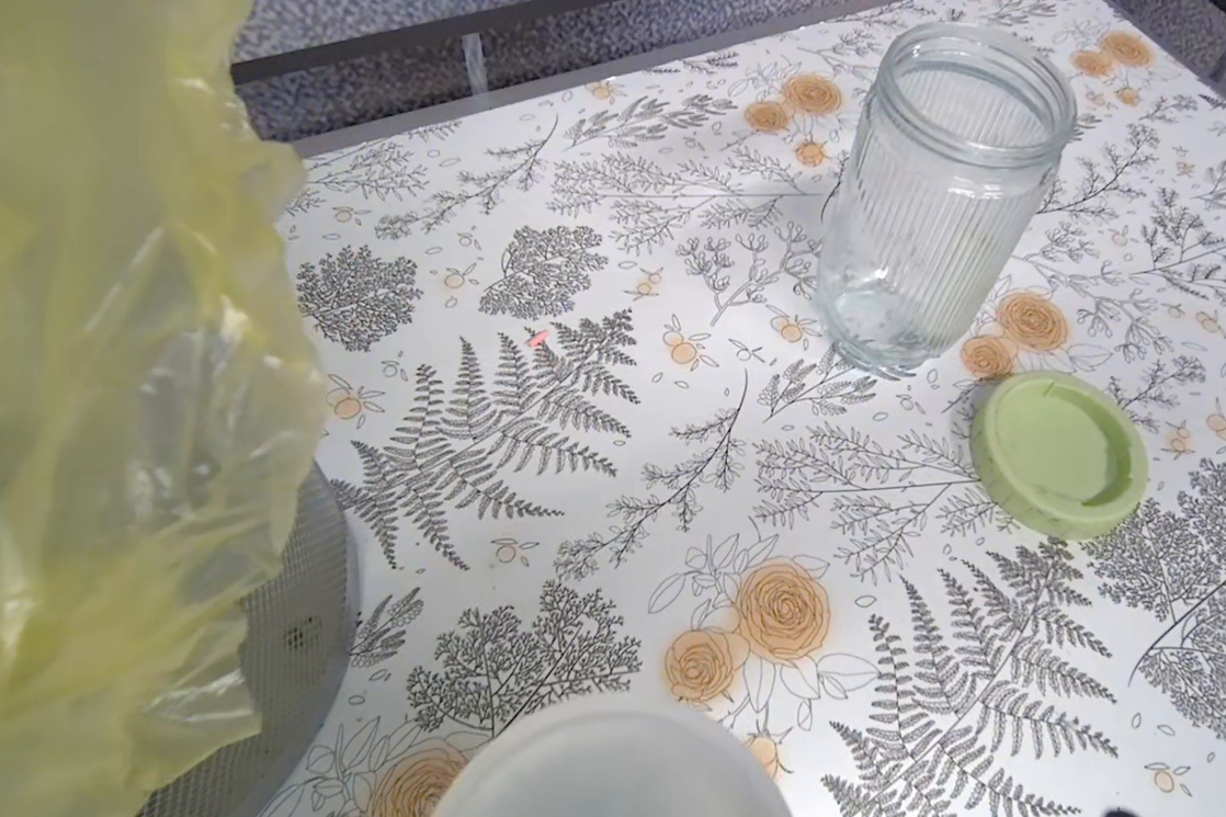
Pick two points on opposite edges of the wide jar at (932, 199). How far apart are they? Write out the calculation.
Physical size ≈ 7.4 cm
Edges: (847, 164), (1020, 236)
Size in the image = √((1020 - 847)² + (236 - 164)²) = 187 px
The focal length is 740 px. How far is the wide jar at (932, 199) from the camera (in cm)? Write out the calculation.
Distance from the camera = focal length · physical size / size in the image = 740 · 7.4 / 187 = 29.3 cm
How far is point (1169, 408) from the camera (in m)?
0.388
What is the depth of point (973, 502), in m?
0.345
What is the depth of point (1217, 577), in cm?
33.9
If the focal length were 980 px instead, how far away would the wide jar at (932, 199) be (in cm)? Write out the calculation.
Distance from the camera = focal length · physical size / size in the image = 980 · 7.4 / 187 = 38.8 cm
